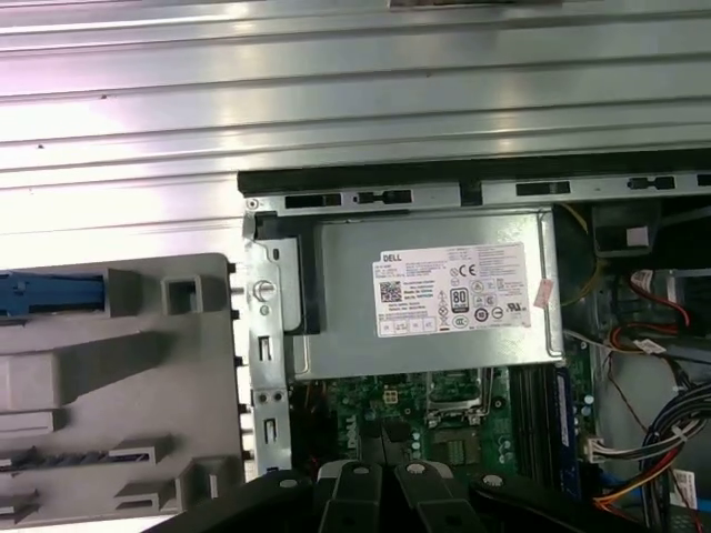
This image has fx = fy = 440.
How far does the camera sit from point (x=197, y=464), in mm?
350 mm or so.

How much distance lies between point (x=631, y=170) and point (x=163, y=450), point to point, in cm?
Approximately 37.5 cm.

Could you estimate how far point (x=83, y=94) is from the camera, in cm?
That's 38.0 cm.

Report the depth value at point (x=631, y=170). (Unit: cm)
Close to 21.3 cm.

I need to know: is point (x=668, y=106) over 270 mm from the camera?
yes

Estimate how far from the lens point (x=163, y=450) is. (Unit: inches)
I'd say 13.9 in.

